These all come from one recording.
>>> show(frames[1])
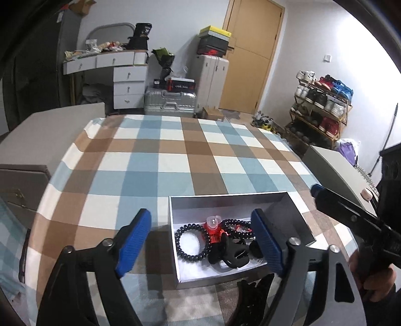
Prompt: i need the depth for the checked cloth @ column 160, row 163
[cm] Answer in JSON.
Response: {"value_cm": 31.1}

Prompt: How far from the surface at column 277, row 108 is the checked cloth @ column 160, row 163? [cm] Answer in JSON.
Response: {"value_cm": 224.6}

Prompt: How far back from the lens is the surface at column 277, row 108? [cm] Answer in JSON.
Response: {"value_cm": 195.5}

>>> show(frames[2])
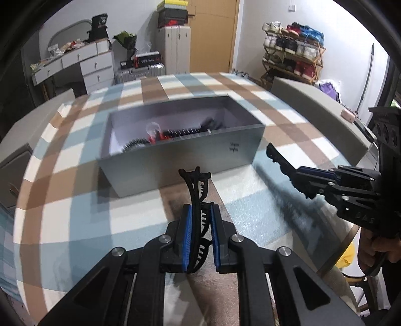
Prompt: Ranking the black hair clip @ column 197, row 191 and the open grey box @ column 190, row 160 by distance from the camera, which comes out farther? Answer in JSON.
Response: {"value": "open grey box"}

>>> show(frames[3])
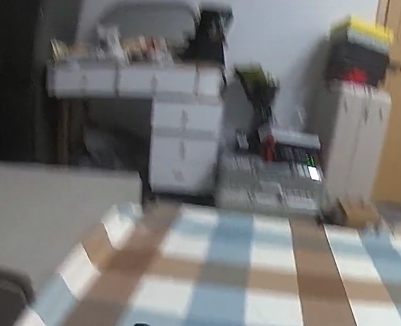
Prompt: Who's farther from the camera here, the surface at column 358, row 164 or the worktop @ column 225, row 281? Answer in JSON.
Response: {"value": "surface at column 358, row 164"}

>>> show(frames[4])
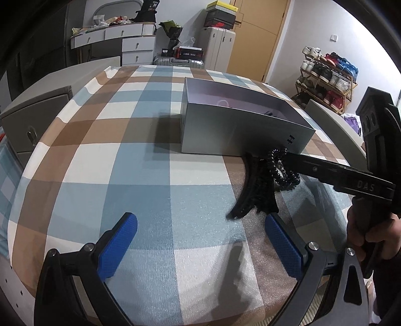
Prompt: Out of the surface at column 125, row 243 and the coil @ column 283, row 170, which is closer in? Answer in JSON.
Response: {"value": "surface at column 125, row 243"}

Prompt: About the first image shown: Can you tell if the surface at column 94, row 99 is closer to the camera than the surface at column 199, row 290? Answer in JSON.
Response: {"value": false}

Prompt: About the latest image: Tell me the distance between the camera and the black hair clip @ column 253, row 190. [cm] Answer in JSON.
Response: {"value_cm": 15.0}

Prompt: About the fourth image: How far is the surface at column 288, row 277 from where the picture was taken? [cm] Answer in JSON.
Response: {"value_cm": 10.1}

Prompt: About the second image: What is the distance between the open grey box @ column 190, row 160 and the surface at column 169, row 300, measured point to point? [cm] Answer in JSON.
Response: {"value_cm": 13.8}

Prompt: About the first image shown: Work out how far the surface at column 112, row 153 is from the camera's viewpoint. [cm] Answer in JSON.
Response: {"value_cm": 30.4}

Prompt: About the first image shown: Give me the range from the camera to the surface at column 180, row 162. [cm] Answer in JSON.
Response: {"value_cm": 32.7}

